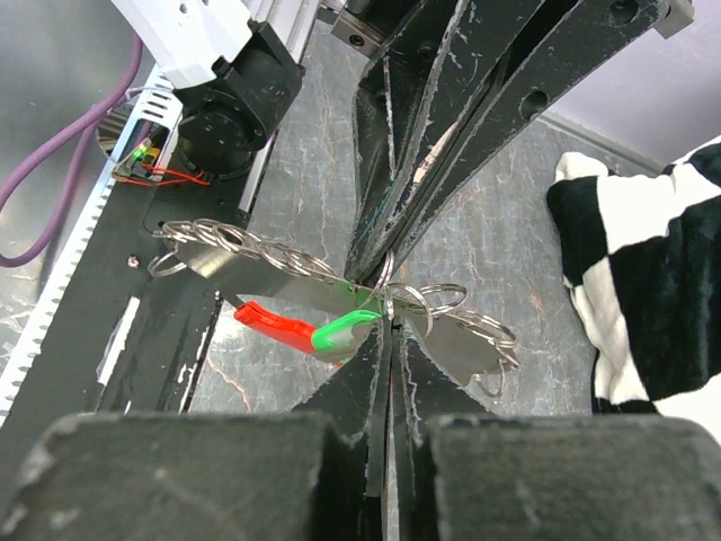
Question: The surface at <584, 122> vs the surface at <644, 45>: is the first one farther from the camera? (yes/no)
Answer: Yes

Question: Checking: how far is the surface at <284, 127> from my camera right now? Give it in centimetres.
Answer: 52.4 cm.

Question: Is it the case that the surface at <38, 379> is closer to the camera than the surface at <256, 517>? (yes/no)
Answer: No

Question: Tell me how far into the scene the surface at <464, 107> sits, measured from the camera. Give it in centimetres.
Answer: It's 14.3 cm away.

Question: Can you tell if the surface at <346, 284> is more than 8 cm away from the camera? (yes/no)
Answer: Yes

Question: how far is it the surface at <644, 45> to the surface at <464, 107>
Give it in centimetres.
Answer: Approximately 62.9 cm.

